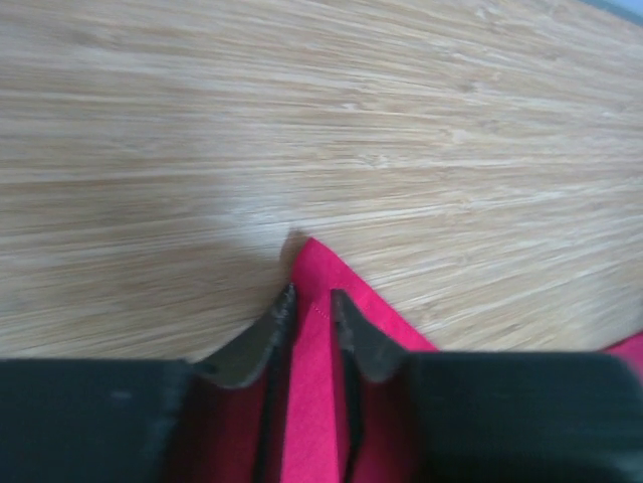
how far away is point (508, 17) from point (139, 300)
(in millimeters) Just the number.

204

How far back from the lens is point (95, 181) (millimeters)? Just the number.

109

Is the distance from the camera to point (280, 332) smaller than the distance from the camera to point (460, 273)?

yes

